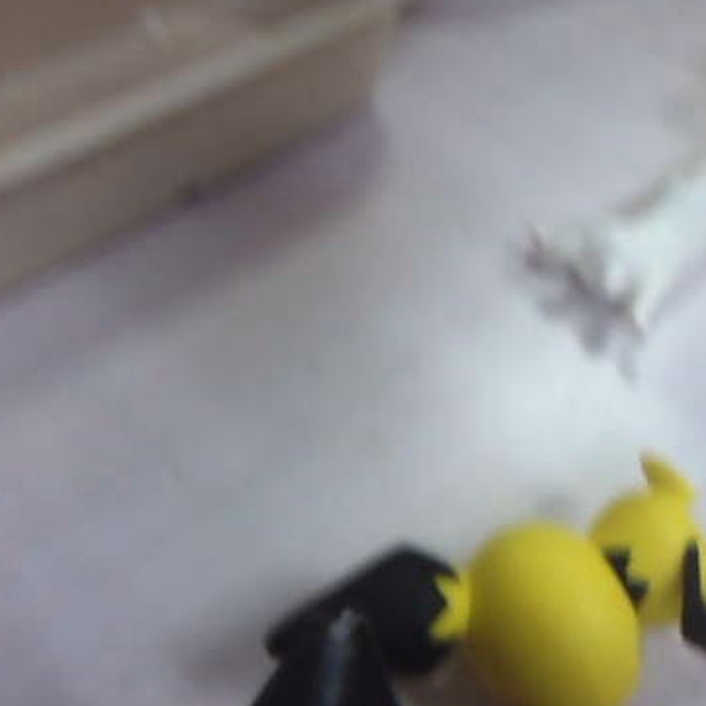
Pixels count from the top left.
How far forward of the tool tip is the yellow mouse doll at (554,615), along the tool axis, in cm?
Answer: 2.7 centimeters.
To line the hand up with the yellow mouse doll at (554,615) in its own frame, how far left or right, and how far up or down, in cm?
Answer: 2.7 centimeters to the right / 2.5 centimeters down.
